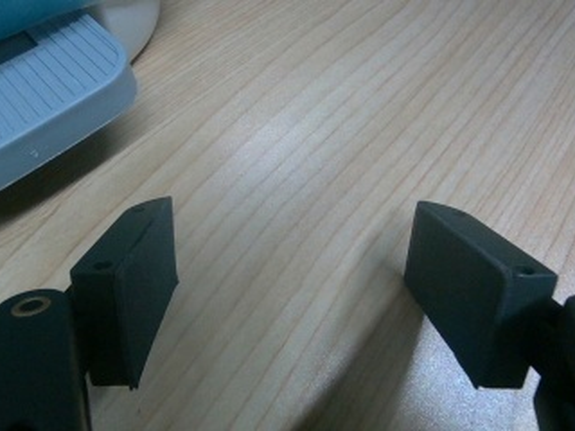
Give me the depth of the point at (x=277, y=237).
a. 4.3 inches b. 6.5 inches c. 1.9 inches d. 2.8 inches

a

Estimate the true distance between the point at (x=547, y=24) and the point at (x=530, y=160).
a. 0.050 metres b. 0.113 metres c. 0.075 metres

c

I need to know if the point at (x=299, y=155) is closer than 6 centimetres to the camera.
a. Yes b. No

b

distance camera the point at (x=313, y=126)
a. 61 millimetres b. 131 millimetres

b

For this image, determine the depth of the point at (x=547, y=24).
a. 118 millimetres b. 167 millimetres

b

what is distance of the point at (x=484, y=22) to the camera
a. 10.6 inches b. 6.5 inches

b

